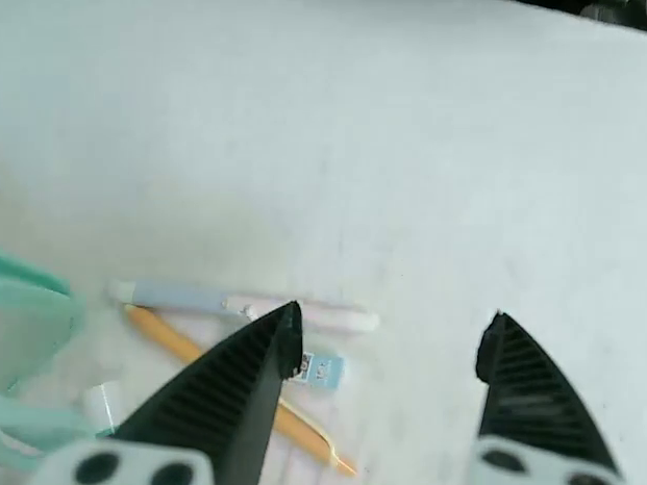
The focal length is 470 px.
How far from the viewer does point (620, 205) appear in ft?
0.928

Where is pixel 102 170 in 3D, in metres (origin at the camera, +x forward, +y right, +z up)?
(0.281, -0.130, 0.043)

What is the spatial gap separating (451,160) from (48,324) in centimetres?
24.6

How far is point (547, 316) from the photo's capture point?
0.261 meters

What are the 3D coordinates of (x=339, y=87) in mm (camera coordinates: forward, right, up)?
(303, 10, 100)

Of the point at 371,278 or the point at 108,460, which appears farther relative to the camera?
the point at 371,278

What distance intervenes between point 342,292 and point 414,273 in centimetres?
4.3

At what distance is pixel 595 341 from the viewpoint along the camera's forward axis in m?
0.258

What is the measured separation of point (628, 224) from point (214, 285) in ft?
0.809

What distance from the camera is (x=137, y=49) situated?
307 millimetres

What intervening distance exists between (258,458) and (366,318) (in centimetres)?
16.1

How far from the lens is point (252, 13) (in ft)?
1.045

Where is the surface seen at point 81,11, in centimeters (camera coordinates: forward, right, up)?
(31.5, -16.1, 15.4)

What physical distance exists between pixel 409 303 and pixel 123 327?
15.5 cm

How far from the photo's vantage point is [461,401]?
0.809 feet

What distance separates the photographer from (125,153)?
0.933 feet

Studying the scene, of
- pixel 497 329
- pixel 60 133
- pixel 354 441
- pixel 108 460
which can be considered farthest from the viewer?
pixel 60 133

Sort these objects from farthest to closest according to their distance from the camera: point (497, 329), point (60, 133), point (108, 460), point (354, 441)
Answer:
point (60, 133) > point (354, 441) > point (497, 329) > point (108, 460)

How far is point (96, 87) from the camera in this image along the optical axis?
0.977 feet

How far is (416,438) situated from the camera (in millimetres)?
241

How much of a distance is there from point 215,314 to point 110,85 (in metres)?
0.162

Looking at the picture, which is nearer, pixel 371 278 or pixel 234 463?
pixel 234 463
